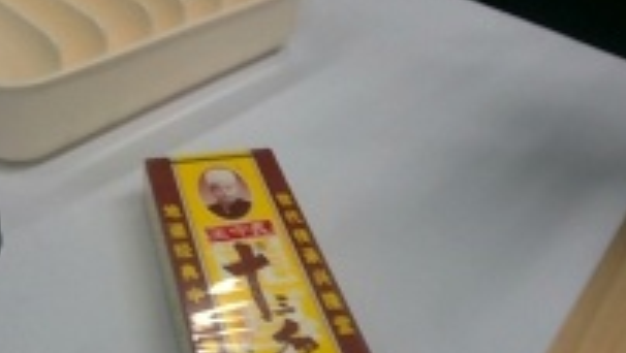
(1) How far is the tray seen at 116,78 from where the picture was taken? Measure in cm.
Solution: 30.5 centimeters.
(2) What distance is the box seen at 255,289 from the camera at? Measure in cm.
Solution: 24.6 centimeters.
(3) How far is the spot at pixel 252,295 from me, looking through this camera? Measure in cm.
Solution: 24.3 centimeters.
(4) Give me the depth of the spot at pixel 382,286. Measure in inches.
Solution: 11.4 inches.
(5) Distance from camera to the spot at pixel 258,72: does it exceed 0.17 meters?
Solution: Yes.
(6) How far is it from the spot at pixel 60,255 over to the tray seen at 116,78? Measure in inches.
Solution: 3.4 inches.
